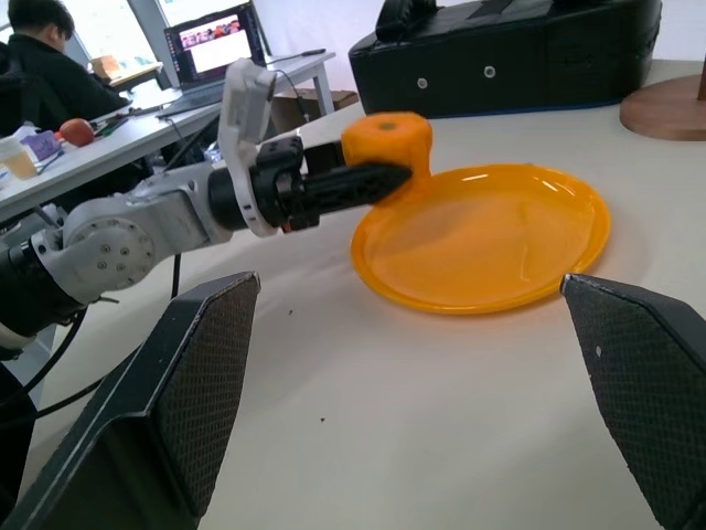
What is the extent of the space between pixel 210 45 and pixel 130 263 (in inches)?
52.76

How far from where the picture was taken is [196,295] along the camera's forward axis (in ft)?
0.264

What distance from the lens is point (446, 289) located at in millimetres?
317

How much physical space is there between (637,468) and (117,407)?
86 mm

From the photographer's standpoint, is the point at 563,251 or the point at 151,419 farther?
the point at 563,251

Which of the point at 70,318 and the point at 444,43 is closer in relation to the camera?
the point at 70,318

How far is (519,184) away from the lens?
0.390 metres

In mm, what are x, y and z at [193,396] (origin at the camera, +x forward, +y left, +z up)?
(67, 24, -21)

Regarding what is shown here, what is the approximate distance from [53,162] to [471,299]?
126.6 cm

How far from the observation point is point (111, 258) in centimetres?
29.8

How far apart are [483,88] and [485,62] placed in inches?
1.31

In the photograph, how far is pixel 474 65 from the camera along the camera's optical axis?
20.70 inches

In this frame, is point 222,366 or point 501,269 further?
point 501,269

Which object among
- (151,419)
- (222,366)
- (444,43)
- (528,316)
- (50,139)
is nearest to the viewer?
(151,419)

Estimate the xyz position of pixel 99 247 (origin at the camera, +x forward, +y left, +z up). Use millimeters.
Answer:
(292, 168, 11)

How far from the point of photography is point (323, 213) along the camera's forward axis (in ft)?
1.066

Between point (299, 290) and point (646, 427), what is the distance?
314 millimetres

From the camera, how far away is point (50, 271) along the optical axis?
287 mm

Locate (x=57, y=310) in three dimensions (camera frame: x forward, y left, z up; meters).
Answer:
(0.302, 0.203, -0.032)

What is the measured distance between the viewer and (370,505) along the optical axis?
0.213 m

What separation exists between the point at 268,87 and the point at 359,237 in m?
0.154

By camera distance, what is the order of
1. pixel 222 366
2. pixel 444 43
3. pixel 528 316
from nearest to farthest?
pixel 222 366 < pixel 528 316 < pixel 444 43

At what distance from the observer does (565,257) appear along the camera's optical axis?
304mm
